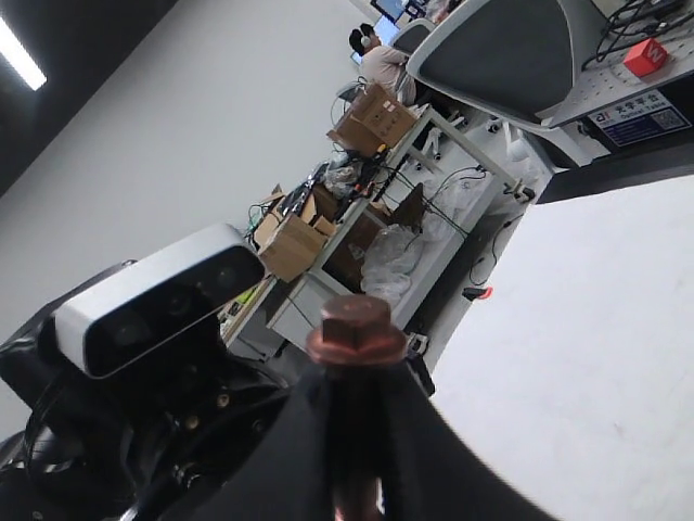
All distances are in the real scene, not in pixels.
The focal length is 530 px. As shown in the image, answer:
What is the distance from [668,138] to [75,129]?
3963mm

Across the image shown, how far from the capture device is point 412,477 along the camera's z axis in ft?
0.245

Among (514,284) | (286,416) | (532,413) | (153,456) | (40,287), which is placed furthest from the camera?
(40,287)

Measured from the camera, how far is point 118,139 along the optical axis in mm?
3830

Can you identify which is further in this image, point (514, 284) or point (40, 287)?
point (40, 287)

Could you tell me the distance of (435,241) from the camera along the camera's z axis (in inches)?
97.02

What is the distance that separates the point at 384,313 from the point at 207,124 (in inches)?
158.60

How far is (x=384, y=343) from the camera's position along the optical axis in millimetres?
98

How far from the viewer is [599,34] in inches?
41.78

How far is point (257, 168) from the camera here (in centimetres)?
389.4

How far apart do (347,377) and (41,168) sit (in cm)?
427.6

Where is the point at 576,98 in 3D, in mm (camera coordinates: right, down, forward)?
(334, -207, 796)

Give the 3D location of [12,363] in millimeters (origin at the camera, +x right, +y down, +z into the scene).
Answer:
(-133, 49, 209)

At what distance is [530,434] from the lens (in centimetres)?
50.9

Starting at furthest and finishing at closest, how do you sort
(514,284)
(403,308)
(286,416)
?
1. (403,308)
2. (514,284)
3. (286,416)

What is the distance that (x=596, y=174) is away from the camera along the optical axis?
72.5cm

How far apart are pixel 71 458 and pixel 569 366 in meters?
0.450

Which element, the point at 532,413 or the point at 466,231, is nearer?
the point at 532,413

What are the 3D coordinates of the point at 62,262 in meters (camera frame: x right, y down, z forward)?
(-2.025, 0.173, 3.740)

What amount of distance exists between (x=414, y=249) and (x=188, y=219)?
2.025m

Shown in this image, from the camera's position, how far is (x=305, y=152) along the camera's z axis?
12.824ft

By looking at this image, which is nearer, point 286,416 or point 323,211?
point 286,416

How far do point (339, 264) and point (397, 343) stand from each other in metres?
2.572
